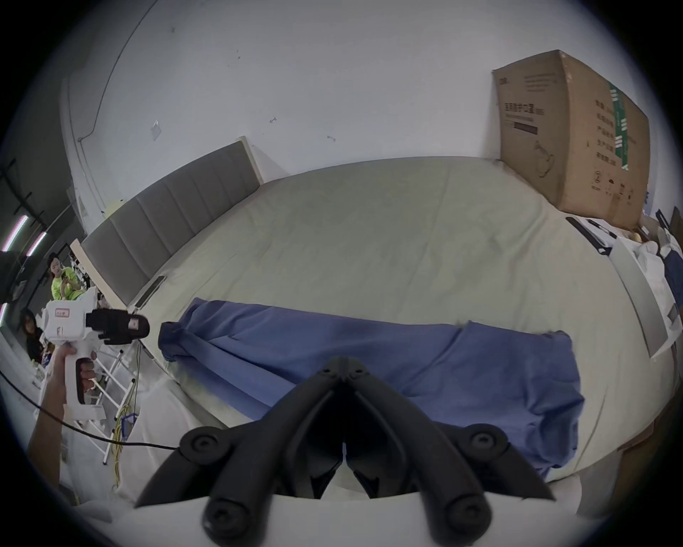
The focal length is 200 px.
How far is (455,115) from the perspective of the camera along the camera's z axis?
69.1 centimetres

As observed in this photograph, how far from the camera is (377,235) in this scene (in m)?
0.413

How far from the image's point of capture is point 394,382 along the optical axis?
17.3 centimetres

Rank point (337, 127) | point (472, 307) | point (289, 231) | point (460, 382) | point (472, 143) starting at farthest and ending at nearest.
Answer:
point (337, 127) > point (472, 143) > point (289, 231) > point (472, 307) > point (460, 382)

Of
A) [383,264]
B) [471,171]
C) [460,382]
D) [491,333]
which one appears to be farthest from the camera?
[471,171]

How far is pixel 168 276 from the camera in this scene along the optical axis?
0.571 meters

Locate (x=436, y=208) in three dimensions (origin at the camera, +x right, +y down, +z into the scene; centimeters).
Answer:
(23.6, -16.3, 44.9)

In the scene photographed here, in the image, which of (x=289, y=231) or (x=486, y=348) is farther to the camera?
(x=289, y=231)

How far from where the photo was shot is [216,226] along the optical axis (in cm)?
80.2

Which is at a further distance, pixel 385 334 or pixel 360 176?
pixel 360 176

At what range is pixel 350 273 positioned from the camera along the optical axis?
34.6cm

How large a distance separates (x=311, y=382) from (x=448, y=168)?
0.879 metres

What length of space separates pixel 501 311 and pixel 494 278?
64 millimetres

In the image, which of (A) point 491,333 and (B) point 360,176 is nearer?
(A) point 491,333

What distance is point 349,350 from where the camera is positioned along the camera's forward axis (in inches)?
8.15

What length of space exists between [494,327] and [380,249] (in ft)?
0.790

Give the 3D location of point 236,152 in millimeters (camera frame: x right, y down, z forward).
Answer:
(-664, -766, 1020)

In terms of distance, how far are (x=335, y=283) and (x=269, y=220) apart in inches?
16.88

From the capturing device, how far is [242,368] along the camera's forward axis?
220 millimetres

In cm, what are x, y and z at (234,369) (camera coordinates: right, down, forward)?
(-13.9, 12.4, 22.3)

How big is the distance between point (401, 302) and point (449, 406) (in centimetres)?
15.7

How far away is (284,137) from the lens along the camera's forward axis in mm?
1038

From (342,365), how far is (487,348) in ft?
0.577
